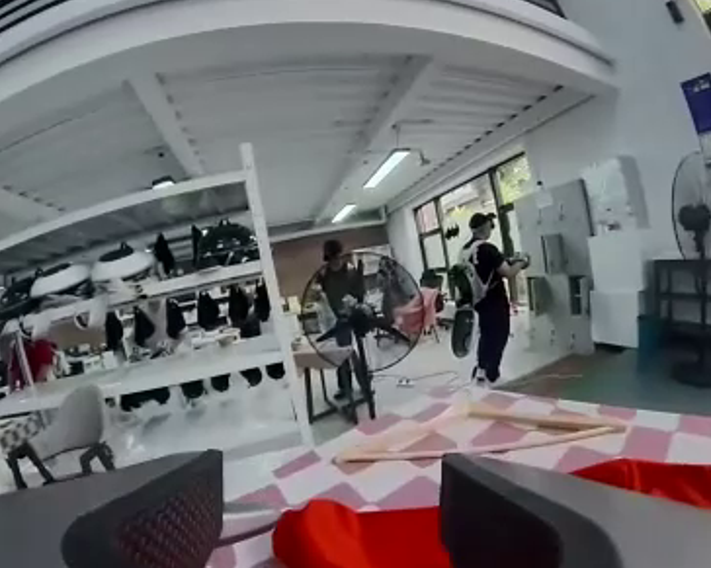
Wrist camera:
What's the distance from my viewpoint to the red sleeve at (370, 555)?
0.8 feet
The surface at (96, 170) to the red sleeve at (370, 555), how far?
11.5 feet
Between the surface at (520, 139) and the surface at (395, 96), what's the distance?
6.6 feet
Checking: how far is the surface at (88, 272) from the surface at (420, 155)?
11.5 feet
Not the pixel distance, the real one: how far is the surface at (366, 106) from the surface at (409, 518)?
10.2 feet
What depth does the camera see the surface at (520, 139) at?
11.1 feet
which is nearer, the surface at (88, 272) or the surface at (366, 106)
the surface at (88, 272)
